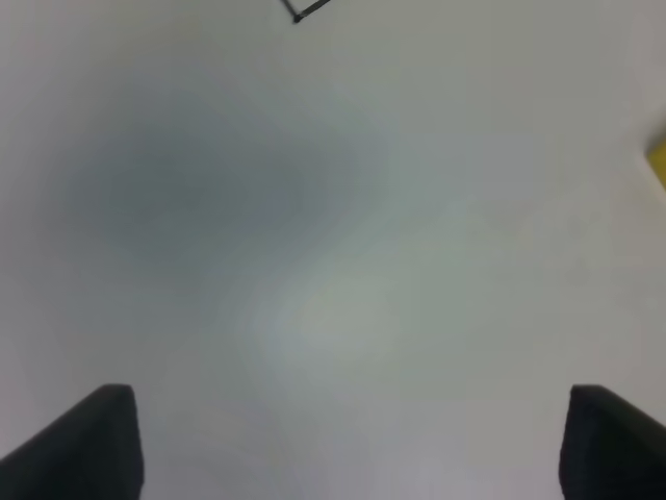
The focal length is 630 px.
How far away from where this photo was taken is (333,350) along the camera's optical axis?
1.004ft

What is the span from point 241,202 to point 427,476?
0.168m

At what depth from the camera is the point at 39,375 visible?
0.284 metres

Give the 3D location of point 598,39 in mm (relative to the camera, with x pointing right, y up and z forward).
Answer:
(123, 102, 302)

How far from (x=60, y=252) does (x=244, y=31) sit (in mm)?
124

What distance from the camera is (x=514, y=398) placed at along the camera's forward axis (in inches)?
12.87

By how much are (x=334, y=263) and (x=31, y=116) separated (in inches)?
5.67

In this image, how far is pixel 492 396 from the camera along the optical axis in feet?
1.065

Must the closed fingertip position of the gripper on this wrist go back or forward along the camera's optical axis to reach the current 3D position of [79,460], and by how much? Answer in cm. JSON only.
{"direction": "back", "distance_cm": 2.7}

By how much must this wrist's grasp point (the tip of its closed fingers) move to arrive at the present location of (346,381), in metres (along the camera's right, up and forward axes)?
(0.000, -0.032, 0.186)

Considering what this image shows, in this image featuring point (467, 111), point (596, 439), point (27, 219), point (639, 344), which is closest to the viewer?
point (596, 439)

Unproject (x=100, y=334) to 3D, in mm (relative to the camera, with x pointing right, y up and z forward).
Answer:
(-107, -36, 286)

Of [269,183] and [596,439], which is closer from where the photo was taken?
[596,439]

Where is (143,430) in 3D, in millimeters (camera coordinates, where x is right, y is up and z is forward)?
(-91, -82, 297)

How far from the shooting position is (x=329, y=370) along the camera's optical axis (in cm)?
30.7

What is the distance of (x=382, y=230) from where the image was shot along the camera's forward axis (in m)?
0.300

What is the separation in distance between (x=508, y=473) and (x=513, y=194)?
0.146 m

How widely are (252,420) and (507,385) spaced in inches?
5.12

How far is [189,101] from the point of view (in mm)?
275

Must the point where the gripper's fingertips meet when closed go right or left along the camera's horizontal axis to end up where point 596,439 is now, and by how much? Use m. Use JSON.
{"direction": "right", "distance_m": 0.041}

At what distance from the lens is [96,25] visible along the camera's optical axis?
0.865ft

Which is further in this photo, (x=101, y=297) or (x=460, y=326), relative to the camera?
(x=460, y=326)

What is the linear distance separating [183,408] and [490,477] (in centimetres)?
16.2

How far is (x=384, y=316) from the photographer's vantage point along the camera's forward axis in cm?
30.7

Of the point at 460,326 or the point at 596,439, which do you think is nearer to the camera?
the point at 596,439

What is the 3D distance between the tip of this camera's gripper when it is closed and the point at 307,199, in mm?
178

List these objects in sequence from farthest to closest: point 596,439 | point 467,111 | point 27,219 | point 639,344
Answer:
point 639,344 > point 467,111 > point 27,219 > point 596,439
